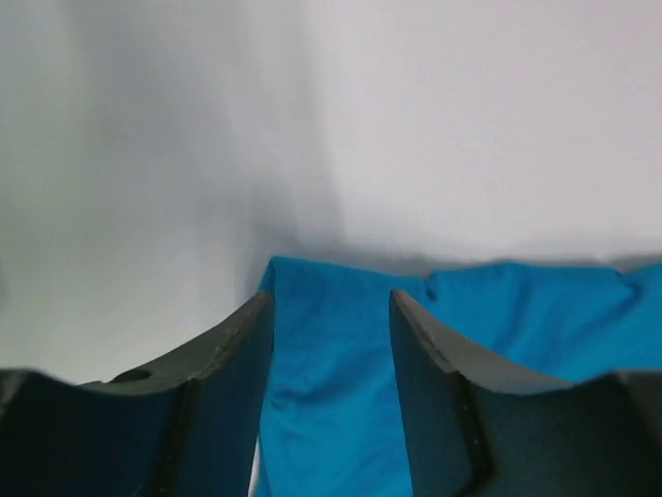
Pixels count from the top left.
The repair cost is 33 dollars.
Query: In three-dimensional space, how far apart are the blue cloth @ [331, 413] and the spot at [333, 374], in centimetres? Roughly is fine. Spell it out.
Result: two centimetres
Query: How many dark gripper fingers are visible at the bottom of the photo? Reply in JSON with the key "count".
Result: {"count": 2}
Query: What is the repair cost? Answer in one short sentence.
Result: The repair cost is 33 dollars.
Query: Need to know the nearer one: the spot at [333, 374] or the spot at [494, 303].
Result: the spot at [333, 374]
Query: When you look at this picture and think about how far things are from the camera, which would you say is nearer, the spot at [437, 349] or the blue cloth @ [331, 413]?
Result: the spot at [437, 349]
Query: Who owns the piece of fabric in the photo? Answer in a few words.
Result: Can't tell from the photo.
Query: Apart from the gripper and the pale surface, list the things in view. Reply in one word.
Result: Cloth
